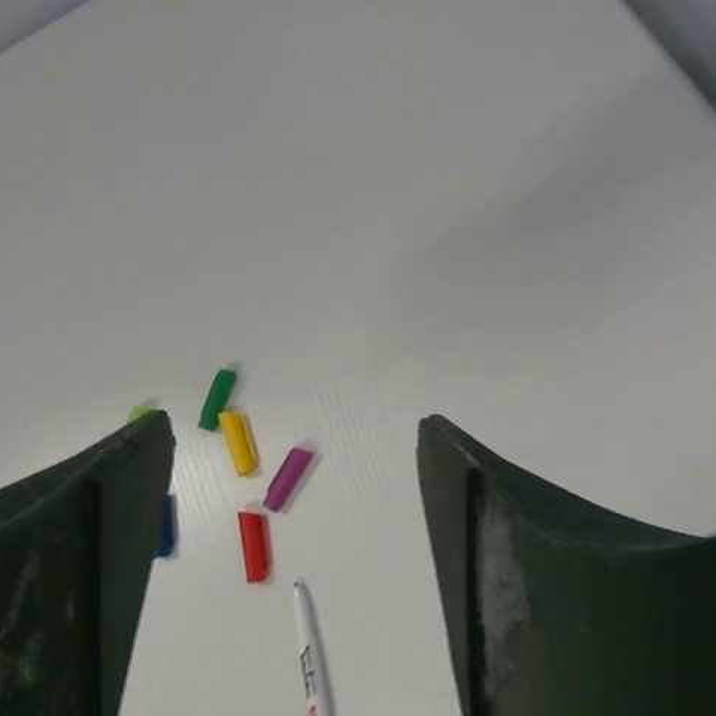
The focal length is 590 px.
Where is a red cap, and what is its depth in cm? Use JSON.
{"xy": [251, 522], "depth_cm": 35.0}
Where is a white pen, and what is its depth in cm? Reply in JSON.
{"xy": [311, 663], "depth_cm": 32.3}
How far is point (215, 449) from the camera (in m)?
0.38
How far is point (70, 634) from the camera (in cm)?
8.4
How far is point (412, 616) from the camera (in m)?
0.32
